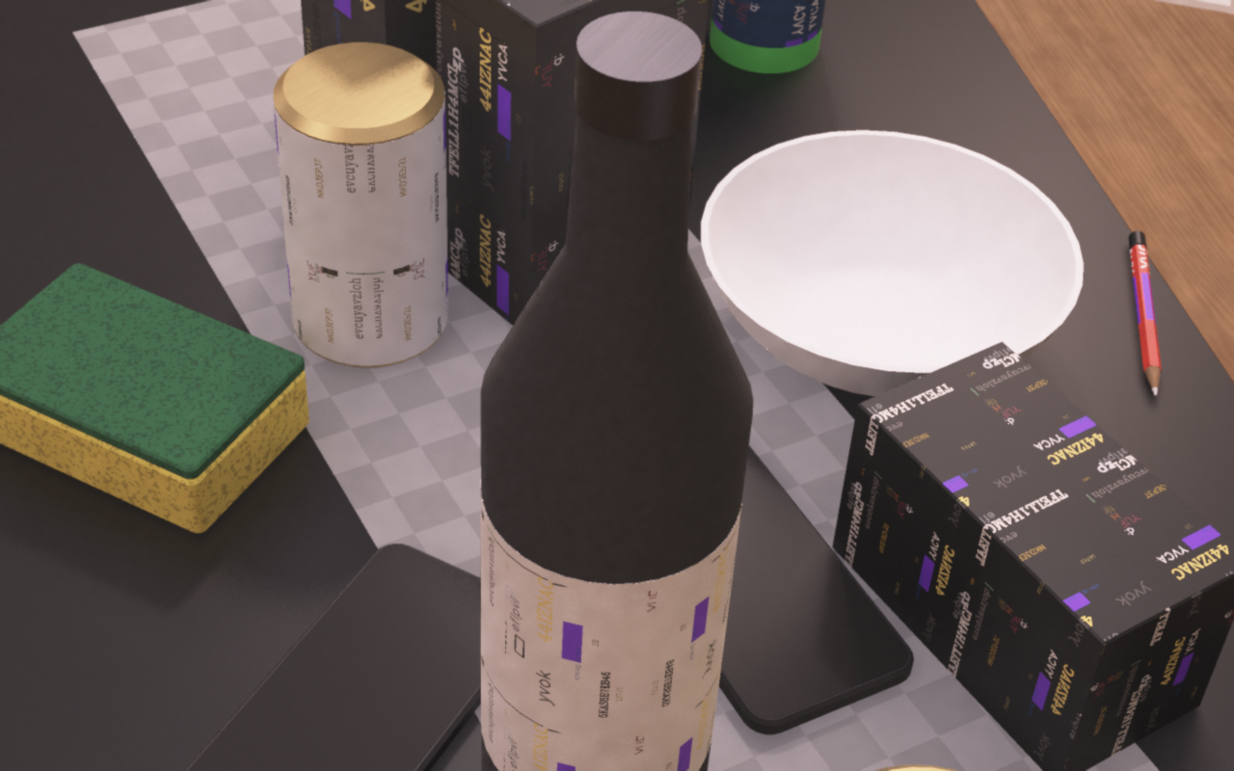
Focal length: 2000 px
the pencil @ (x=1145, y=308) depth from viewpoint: 87 centimetres
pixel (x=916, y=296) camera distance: 88 centimetres
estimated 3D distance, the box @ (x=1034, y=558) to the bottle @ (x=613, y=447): 20 centimetres
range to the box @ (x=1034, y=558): 67 centimetres
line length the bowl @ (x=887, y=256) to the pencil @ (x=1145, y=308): 11 centimetres
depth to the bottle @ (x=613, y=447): 52 centimetres
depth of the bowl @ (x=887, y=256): 89 centimetres
